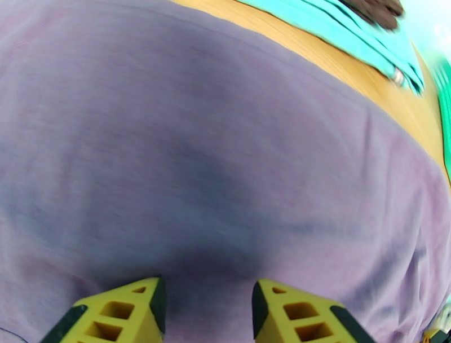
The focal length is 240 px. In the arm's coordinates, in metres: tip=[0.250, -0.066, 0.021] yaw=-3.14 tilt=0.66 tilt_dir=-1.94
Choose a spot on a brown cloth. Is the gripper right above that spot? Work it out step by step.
Brown cloth: pixel (377, 14)
Spot straight below the gripper: (211, 284)
Gap right in the image ≈ 0.144 m
Gap up in the image ≈ 0.194 m
Image right, in the arm's axes = (cos(yaw), sin(yaw)) = (cos(-3.14), sin(-3.14)) = (-1.000, -0.002)
Image up, in the arm's axes = (-sin(yaw), cos(yaw)) = (0.002, -1.000)
Move = gap right · image right + gap up · image up = 0.144 · (-1.000, -0.002) + 0.194 · (0.002, -1.000) = (-0.144, -0.194) m
New position = tip + move = (0.250, -0.066) + (-0.144, -0.194) = (0.106, -0.260) m
Length of the move = √((-0.144)² + (-0.194)²) = 0.242 m
Lined up (within 0.02 m)? 0.242 ≥ 0.02, so no
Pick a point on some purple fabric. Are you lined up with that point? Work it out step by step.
Purple fabric: pixel (172, 145)
Spot straight below the gripper: (211, 284)
Gap right in the image ≈ -0.017 m
Gap up in the image ≈ 0.061 m
Image right, in the arm's axes = (cos(yaw), sin(yaw)) = (cos(-3.14), sin(-3.14)) = (-1.000, -0.002)
Image up, in the arm's axes = (-sin(yaw), cos(yaw)) = (0.002, -1.000)
Move = gap right · image right + gap up · image up = -0.017 · (-1.000, -0.002) + 0.061 · (0.002, -1.000) = (0.017, -0.061) m
New position = tip + move = (0.250, -0.066) + (0.017, -0.061) = (0.267, -0.127) m
Length of the move = √(0.017² + (-0.061)²) = 0.063 m
Lined up (within 0.02 m)? 0.063 ≥ 0.02, so no
